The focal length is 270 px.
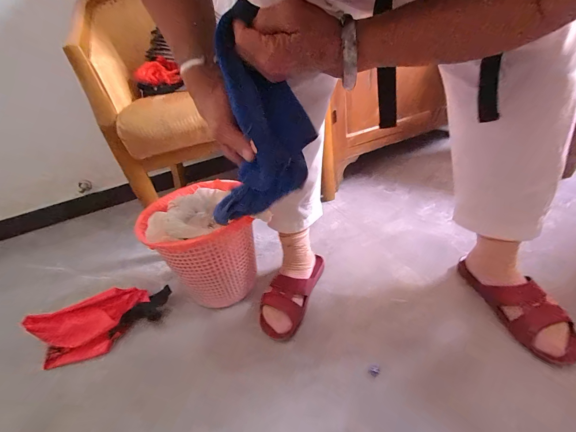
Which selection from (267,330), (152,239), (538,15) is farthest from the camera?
(267,330)

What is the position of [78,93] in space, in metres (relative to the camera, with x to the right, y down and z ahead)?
(-0.894, -0.523, 1.150)

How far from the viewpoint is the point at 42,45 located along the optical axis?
0.958 metres

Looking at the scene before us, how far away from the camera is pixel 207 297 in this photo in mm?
629

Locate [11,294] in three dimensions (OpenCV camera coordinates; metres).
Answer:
(-0.830, 0.236, 0.808)

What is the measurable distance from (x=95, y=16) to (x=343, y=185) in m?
1.004

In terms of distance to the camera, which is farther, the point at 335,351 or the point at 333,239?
the point at 333,239

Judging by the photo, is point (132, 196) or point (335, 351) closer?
point (335, 351)

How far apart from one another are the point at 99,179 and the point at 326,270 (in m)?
1.126

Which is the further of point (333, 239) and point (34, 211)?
point (34, 211)

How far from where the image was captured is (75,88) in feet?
3.684

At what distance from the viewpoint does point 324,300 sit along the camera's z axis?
627mm

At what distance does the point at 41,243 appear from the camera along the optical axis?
3.387 feet

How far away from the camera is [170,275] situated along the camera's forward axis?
78.5cm

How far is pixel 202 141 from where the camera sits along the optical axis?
26.73 inches

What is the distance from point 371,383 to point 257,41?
1.720 feet

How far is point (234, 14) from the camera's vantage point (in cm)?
27.0

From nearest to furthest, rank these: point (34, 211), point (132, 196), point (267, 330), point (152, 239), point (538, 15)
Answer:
point (538, 15) → point (152, 239) → point (267, 330) → point (34, 211) → point (132, 196)

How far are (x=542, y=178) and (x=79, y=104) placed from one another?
1542 millimetres

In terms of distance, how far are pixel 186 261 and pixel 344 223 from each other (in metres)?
0.527

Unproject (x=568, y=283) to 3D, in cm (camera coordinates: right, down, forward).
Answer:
(62.6, 15.1, 60.2)

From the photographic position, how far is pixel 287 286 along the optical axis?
619 mm

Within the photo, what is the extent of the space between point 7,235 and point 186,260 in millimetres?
1022
